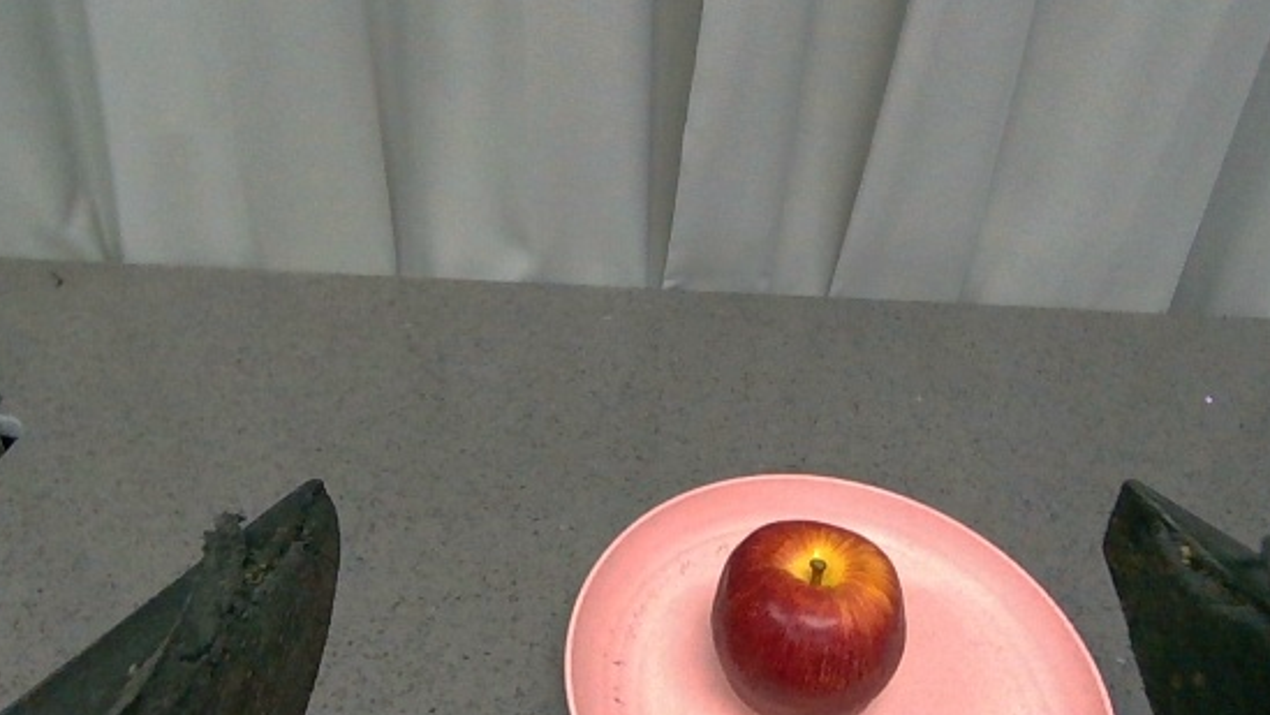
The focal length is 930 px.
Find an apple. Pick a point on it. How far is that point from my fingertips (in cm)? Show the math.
Where the fingertips would meet: at (721, 510), depth ≈ 10.2 cm
Apple: at (806, 607), depth ≈ 35.3 cm
Forward = object depth - fingertip depth = 35.3 - 10.2 = 25.1 cm
Right of the fingertips ≈ 5.8 cm
Down from the fingertips ≈ 8.3 cm
Total distance = √(forward² + right² + down²) = √(25.1² + 5.8² + 8.3²) = 27.1 cm
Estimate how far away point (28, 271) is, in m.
0.682
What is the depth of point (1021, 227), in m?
0.688
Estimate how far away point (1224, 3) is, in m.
0.587
